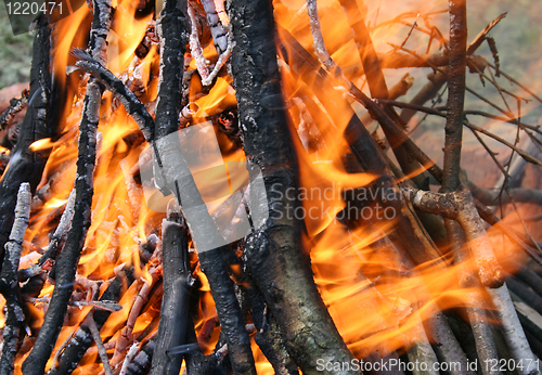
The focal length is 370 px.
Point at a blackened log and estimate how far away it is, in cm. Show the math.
Position in the image: (355, 139)
Endpoints: (281, 28), (428, 260)
Size in the image = √((428 − 281)² + (260 − 28)²) = 275 px
Actual size ≈ 28.0 cm
Depth = focal length × actual size / size in the image = 370 × 28.0 / 275 = 37.7 cm
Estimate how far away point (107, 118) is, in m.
0.530
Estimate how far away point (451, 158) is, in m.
0.381
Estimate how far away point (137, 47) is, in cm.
51.9
